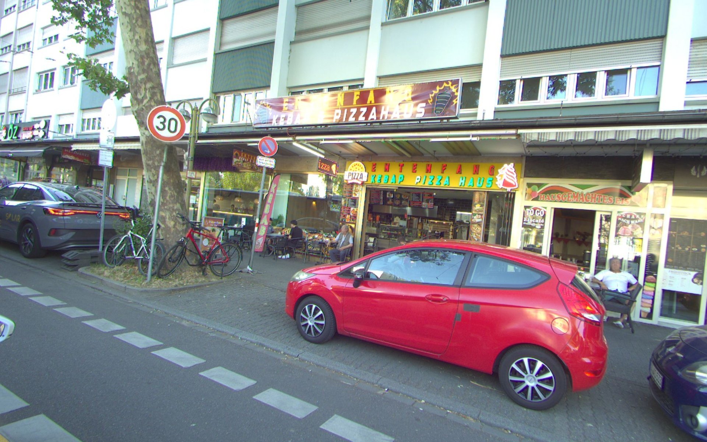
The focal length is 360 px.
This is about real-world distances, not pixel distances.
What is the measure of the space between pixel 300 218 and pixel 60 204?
24.0ft

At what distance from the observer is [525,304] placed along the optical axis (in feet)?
11.6

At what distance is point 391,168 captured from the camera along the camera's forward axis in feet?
34.5

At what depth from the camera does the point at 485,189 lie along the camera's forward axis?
9234 mm

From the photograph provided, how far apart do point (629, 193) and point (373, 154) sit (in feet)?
20.5

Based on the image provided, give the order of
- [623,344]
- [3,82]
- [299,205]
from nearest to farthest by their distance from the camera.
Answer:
1. [623,344]
2. [299,205]
3. [3,82]

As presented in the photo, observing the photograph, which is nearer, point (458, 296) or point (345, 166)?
point (458, 296)

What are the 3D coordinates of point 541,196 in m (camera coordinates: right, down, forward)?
(4.41, -0.79, 8.62)

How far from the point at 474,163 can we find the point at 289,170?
6174 millimetres

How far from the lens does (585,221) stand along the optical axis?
13.0 metres

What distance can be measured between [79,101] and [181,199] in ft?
59.9

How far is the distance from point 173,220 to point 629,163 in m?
9.45

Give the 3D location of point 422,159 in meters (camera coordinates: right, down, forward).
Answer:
(1.88, -1.91, 10.12)

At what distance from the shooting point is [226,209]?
70.2 feet

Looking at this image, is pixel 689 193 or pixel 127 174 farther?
pixel 127 174

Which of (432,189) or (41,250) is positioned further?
(432,189)

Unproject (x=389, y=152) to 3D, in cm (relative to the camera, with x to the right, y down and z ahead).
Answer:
(96, -213, 1028)

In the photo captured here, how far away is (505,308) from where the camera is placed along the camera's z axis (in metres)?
3.58

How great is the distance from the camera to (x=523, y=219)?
28.7ft

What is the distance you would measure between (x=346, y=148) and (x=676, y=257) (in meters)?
8.11

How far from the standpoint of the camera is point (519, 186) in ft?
28.8

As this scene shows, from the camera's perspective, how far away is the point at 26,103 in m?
23.7

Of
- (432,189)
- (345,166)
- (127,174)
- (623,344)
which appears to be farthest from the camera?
(127,174)
